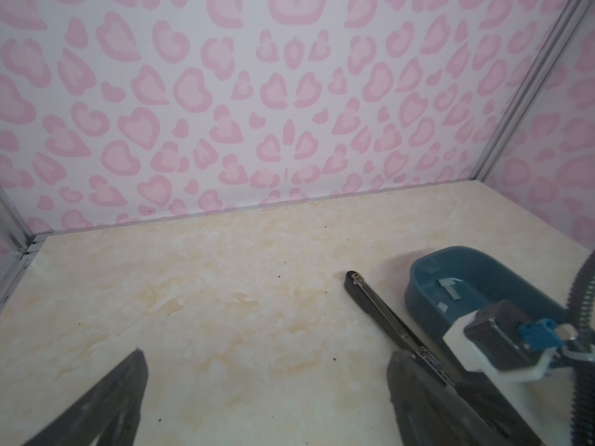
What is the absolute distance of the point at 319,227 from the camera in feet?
1.876

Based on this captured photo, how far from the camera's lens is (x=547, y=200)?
0.712 meters

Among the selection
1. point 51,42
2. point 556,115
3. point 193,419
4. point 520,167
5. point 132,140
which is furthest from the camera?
point 520,167

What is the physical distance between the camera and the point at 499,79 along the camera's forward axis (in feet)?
2.194

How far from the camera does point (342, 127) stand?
1.964 ft

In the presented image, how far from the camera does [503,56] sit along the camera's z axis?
635 mm

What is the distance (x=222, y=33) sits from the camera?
1.369ft

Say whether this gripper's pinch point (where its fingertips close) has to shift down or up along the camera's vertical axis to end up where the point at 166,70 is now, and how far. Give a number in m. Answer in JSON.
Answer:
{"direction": "up", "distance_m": 0.304}

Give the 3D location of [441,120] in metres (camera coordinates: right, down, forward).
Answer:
(0.356, -0.240, 0.683)

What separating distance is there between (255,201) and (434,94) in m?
0.484

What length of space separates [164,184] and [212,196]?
0.363 feet

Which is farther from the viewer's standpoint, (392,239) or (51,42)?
(392,239)

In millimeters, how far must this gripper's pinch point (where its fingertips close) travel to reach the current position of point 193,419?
279

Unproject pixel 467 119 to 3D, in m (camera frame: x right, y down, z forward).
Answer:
(0.428, -0.249, 0.705)

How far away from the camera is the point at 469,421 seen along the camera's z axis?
67 millimetres

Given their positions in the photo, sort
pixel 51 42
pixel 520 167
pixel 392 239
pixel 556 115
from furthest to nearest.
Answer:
pixel 520 167
pixel 556 115
pixel 392 239
pixel 51 42

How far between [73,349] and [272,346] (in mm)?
286

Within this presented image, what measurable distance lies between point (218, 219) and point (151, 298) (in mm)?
217

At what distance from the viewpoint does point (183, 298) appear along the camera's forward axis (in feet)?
1.313

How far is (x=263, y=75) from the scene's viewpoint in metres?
0.477

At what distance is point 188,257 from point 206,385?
224 millimetres

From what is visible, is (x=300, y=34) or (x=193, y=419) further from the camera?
(x=300, y=34)

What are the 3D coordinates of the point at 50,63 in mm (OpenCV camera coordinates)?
(-397, -241, 350)

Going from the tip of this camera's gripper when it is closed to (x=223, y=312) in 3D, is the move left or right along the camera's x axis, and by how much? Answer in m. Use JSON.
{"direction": "left", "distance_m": 0.108}

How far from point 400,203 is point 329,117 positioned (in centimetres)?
27.5

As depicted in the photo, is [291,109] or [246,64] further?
[291,109]

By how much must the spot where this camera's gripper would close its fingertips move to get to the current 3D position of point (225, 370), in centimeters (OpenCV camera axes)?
(-8.6, 13.7, 23.6)
